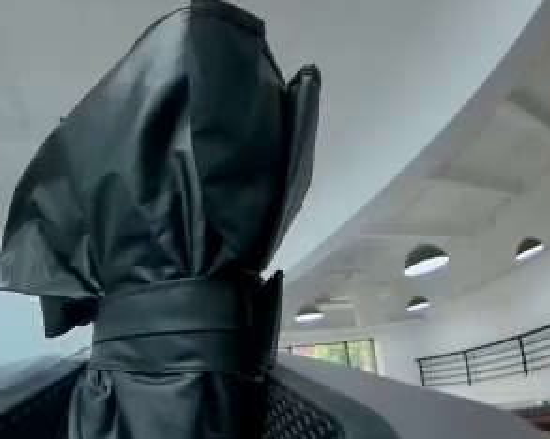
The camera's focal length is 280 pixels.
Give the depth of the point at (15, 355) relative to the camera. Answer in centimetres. Approximately 194.8 centimetres.
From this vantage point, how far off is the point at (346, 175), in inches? Approximately 75.2 inches.
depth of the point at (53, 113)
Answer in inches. Approximately 82.0 inches.
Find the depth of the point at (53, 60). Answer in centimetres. Approximately 166.3 centimetres.
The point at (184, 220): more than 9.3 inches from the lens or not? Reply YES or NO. NO.
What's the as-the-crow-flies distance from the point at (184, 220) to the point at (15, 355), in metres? Approximately 3.423 metres.
